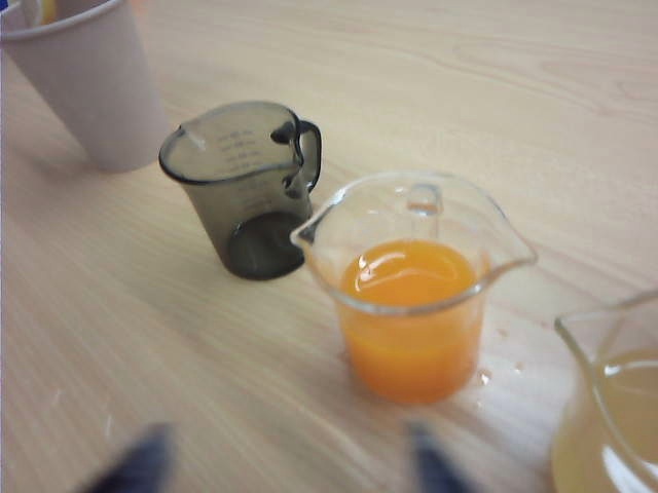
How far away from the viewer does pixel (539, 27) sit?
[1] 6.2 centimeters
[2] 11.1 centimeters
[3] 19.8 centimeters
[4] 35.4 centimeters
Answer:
4
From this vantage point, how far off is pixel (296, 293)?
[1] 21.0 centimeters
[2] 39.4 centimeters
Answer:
1
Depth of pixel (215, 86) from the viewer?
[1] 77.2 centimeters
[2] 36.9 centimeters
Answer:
2
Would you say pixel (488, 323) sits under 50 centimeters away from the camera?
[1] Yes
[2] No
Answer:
1
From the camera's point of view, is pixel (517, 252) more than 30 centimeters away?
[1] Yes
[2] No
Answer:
2
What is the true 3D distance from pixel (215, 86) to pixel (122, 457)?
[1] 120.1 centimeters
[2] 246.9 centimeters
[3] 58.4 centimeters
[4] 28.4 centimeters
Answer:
4
